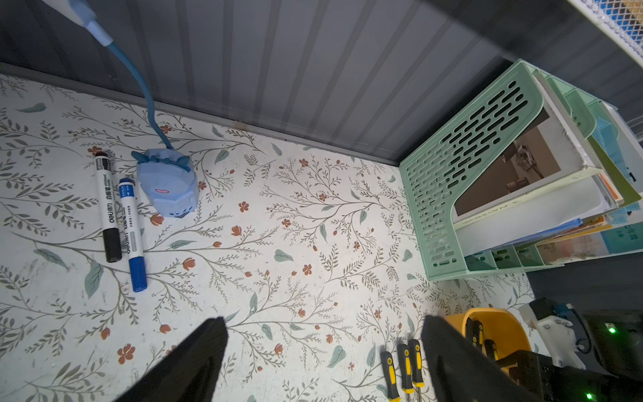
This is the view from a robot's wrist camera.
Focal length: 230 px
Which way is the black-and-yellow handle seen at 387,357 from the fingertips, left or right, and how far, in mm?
right 103 mm
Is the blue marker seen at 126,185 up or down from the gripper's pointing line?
down
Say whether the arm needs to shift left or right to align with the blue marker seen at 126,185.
left
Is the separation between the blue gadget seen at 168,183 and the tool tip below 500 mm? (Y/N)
Y
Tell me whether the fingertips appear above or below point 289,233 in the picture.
below
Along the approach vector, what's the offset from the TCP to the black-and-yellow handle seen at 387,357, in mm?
145 mm
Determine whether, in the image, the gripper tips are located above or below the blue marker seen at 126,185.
below
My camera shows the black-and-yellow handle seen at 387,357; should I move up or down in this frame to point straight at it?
down
